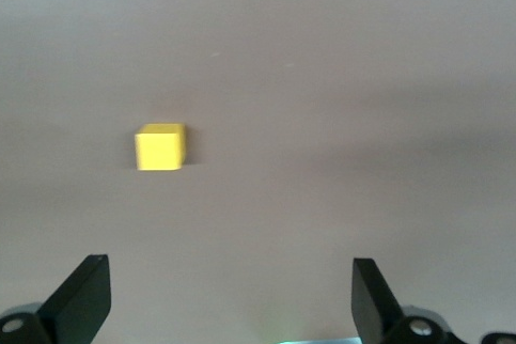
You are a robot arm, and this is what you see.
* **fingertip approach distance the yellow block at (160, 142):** 14.2 inches
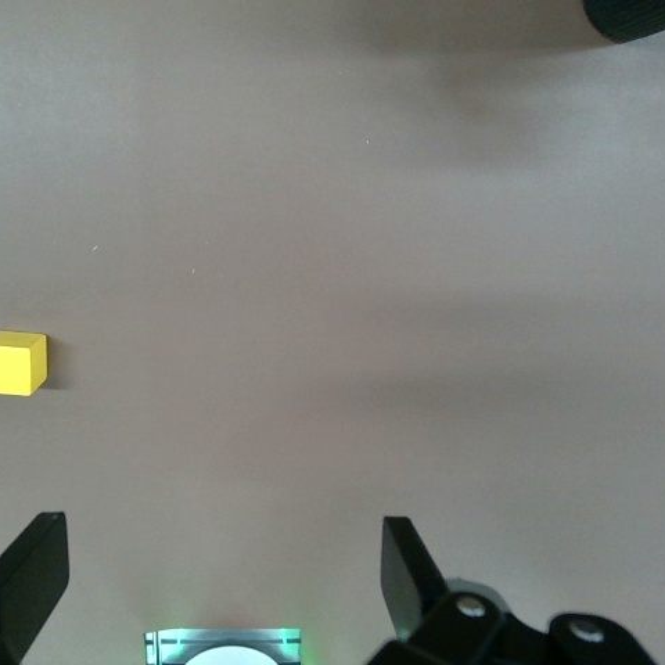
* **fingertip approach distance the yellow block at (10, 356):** 13.7 inches
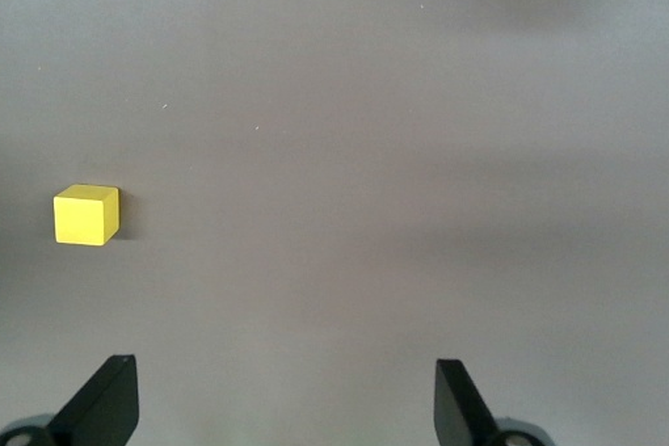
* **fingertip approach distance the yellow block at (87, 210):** 13.7 inches
